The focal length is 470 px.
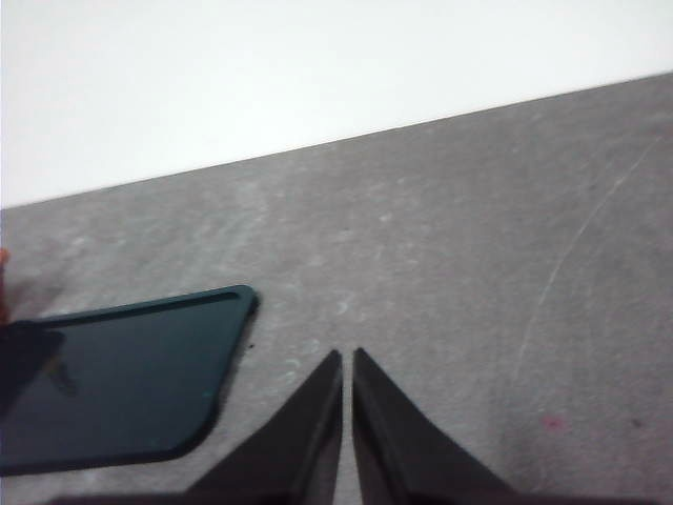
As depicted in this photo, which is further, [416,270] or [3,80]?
[3,80]

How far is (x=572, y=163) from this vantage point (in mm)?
458

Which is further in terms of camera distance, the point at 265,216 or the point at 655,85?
the point at 655,85

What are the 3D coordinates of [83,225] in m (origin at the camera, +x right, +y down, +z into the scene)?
(-0.358, -0.035, 0.653)

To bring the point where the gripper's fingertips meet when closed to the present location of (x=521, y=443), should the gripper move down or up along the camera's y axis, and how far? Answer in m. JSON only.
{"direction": "down", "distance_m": 0.063}

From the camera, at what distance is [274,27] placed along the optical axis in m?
0.631

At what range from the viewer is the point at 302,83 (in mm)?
665

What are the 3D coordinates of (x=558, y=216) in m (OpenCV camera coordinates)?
(0.175, -0.028, 0.389)

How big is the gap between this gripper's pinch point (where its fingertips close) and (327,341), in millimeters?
208

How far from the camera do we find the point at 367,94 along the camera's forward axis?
2.178ft

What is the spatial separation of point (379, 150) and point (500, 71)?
19.4cm

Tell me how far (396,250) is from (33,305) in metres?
0.375

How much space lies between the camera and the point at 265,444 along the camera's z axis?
78mm

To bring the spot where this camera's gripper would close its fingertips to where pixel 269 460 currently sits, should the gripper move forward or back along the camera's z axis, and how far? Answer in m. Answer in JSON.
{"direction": "back", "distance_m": 0.050}

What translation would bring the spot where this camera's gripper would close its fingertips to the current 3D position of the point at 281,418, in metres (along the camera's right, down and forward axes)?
(-0.013, 0.001, -0.037)

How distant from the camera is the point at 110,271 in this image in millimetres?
507

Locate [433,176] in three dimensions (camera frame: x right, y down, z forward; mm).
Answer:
(97, -81, 514)

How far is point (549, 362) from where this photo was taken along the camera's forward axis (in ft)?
0.876

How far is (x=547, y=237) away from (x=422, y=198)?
0.141m

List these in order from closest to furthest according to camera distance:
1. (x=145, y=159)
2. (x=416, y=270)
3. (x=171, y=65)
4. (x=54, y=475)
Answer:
(x=54, y=475) < (x=416, y=270) < (x=171, y=65) < (x=145, y=159)

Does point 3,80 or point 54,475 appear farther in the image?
point 3,80

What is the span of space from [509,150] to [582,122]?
0.095 meters

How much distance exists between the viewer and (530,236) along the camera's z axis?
14.77 inches

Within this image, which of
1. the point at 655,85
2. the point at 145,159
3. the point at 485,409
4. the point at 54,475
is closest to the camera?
the point at 485,409

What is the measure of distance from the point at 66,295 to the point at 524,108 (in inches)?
22.87

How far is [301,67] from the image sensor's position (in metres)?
0.654

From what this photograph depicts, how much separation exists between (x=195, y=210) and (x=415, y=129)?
314 mm
